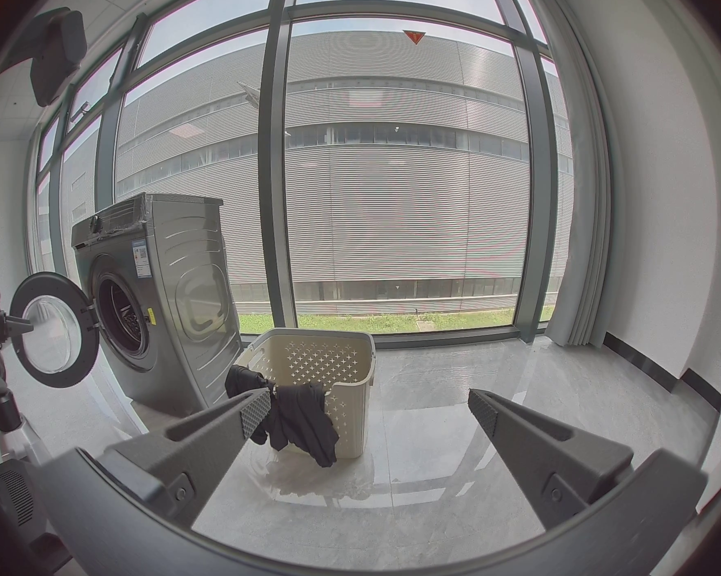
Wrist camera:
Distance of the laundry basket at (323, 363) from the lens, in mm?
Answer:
733 mm
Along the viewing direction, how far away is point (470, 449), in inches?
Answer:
21.9 in
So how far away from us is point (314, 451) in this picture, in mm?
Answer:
481 mm
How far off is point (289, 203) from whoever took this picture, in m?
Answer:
1.006 m
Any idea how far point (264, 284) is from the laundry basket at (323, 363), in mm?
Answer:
636 mm
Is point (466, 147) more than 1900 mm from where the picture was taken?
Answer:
No
